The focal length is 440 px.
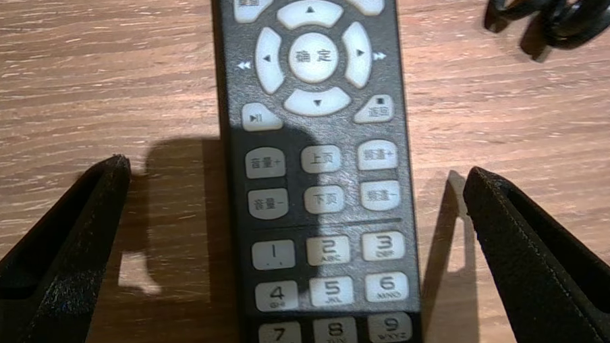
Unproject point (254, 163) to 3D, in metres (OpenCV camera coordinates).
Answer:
(-0.014, -0.002, 0.119)

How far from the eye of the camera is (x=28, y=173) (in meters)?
0.124

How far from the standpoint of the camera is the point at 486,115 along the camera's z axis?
5.82 inches

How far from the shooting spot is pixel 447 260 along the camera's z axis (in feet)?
0.473

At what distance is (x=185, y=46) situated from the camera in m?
0.132

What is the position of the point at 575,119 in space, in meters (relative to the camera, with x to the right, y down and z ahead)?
(0.088, -0.017, 0.152)

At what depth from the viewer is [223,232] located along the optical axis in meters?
0.131

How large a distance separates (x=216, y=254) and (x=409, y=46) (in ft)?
0.294

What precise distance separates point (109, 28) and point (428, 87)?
101 mm

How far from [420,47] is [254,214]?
0.077 meters

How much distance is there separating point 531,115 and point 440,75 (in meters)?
0.033

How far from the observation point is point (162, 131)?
0.130 meters

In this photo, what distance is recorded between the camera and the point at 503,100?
0.149 metres

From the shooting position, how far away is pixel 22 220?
12.3 cm

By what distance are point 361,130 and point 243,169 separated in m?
0.034

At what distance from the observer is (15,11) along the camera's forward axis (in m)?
0.125

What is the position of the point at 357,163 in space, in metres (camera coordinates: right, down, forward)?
(0.014, -0.002, 0.123)
